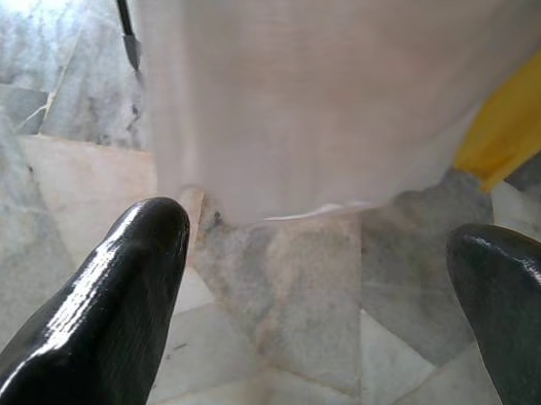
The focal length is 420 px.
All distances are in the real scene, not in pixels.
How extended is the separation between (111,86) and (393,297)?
28.07 inches

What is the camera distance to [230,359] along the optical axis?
0.699m

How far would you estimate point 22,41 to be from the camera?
0.895 meters

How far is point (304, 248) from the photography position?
2.625 feet

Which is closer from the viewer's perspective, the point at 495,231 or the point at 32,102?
the point at 495,231

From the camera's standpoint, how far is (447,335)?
77.6 cm

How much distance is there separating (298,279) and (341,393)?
0.685ft

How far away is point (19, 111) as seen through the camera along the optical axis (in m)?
0.829

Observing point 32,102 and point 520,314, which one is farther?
point 32,102

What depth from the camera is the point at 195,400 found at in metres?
0.666

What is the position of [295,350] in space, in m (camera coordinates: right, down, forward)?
(0.044, 0.257, 0.720)

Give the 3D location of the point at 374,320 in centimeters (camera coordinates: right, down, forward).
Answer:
(19.5, 22.0, 76.5)

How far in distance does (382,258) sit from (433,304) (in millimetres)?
133

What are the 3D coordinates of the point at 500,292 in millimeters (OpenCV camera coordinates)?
(44, 17, 78)

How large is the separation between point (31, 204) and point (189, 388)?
0.425 metres

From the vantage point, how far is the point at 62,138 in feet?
2.690

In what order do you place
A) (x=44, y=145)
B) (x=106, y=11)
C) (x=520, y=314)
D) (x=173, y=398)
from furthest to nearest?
(x=106, y=11) → (x=44, y=145) → (x=173, y=398) → (x=520, y=314)

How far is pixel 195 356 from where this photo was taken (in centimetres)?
69.2

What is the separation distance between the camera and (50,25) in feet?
3.025

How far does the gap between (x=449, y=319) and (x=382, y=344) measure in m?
0.155

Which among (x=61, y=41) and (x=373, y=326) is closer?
(x=373, y=326)

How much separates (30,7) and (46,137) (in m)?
0.334

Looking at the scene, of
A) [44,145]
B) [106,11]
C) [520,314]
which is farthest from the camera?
[106,11]
